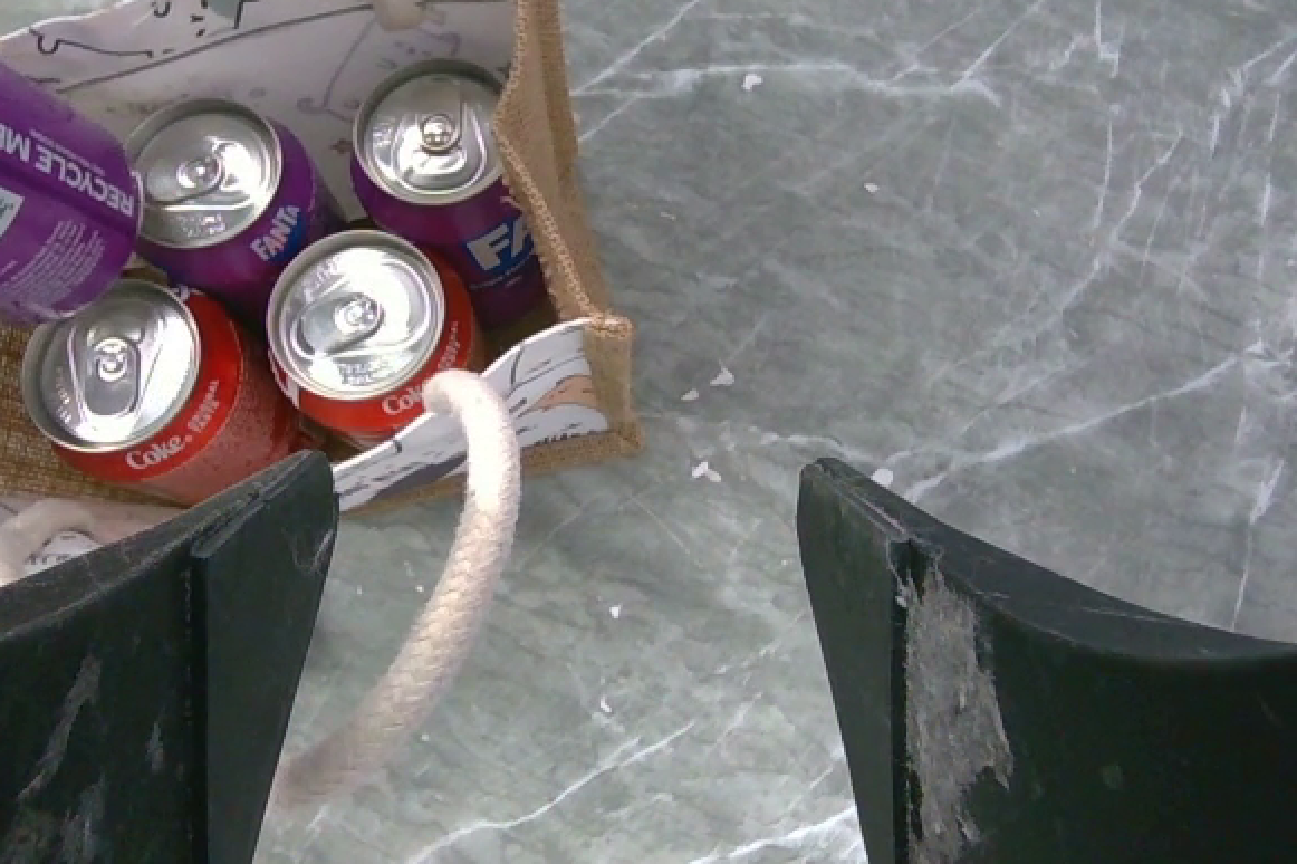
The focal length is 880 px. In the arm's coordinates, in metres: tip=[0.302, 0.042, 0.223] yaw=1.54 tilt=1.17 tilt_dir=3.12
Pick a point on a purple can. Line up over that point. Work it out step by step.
Purple can: at (5, 204)
Where the gripper would land: (599, 557)
Offset right in the picture ≈ -0.146 m
Offset up in the picture ≈ 0.073 m
Picture right, in the arm's axes = (cos(yaw), sin(yaw)) = (cos(1.54), sin(1.54)) = (0.031, 1.000)
Picture up, in the arm's axes = (-sin(yaw), cos(yaw)) = (-1.000, 0.031)
Move = offset right × picture right + offset up × picture up = -0.146 × (0.031, 1.000) + 0.073 × (-1.000, 0.031) = (-0.078, -0.144) m
New position = tip + move = (0.302, 0.042) + (-0.078, -0.144) = (0.224, -0.102) m
Length of the move = √((-0.078)² + (-0.144)²) = 0.164 m
Lined up before the move (within 0.02 m)? 0.164 ≥ 0.02, so no
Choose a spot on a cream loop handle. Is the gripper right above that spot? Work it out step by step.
Cream loop handle: at (396, 5)
Where the gripper would land: (599, 557)
Offset right in the picture ≈ -0.061 m
Offset up in the picture ≈ 0.153 m
Picture right, in the arm's axes = (cos(yaw), sin(yaw)) = (cos(1.54), sin(1.54)) = (0.031, 1.000)
Picture up, in the arm's axes = (-sin(yaw), cos(yaw)) = (-1.000, 0.031)
Move = offset right × picture right + offset up × picture up = -0.061 × (0.031, 1.000) + 0.153 × (-1.000, 0.031) = (-0.155, -0.056) m
New position = tip + move = (0.302, 0.042) + (-0.155, -0.056) = (0.147, -0.014) m
Length of the move = √((-0.155)² + (-0.056)²) = 0.165 m
Lined up (within 0.02 m)? 0.165 ≥ 0.02, so no
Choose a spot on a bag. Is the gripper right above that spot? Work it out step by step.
Bag: at (277, 36)
Where the gripper would land: (599, 557)
Offset right in the picture ≈ -0.100 m
Offset up in the picture ≈ 0.150 m
Picture right, in the arm's axes = (cos(yaw), sin(yaw)) = (cos(1.54), sin(1.54)) = (0.031, 1.000)
Picture up, in the arm's axes = (-sin(yaw), cos(yaw)) = (-1.000, 0.031)
Move = offset right × picture right + offset up × picture up = -0.100 × (0.031, 1.000) + 0.150 × (-1.000, 0.031) = (-0.153, -0.095) m
New position = tip + move = (0.302, 0.042) + (-0.153, -0.095) = (0.149, -0.053) m
Length of the move = √((-0.153)² + (-0.095)²) = 0.180 m
Lined up (within 0.02 m)? 0.180 ≥ 0.02, so no
